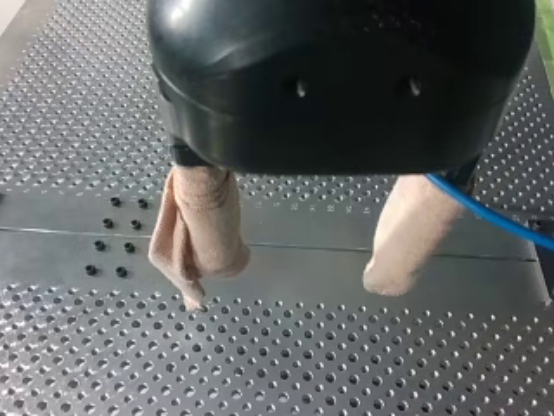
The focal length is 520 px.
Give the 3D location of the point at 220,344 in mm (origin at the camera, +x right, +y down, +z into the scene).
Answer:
(-51, 123, 471)

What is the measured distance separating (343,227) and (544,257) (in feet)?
0.67

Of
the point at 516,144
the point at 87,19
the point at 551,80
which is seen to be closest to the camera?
the point at 516,144

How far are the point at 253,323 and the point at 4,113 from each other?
44.1 cm

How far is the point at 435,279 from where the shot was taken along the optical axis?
51.7 centimetres

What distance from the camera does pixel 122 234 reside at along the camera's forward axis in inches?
21.77

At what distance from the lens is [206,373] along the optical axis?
1.485 feet

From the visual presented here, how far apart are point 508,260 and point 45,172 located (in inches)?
20.29

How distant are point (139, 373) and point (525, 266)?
386mm

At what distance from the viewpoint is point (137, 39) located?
79.3cm

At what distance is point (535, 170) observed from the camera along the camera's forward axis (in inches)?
24.20

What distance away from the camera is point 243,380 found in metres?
0.45

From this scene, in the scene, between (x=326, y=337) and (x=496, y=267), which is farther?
(x=496, y=267)

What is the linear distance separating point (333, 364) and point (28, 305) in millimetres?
290

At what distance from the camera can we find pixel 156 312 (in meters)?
0.49

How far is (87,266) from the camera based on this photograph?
0.52 m

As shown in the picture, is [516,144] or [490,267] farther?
[516,144]

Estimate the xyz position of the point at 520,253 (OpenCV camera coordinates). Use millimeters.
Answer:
(249, 47, 537)

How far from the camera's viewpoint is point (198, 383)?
0.45 m

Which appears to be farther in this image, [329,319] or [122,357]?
[329,319]

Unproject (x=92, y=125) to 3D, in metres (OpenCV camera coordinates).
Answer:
(-0.231, -0.103, 0.667)

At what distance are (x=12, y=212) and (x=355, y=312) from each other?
380mm

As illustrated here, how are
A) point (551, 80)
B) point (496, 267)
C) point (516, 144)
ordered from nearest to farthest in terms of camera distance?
point (496, 267) < point (516, 144) < point (551, 80)
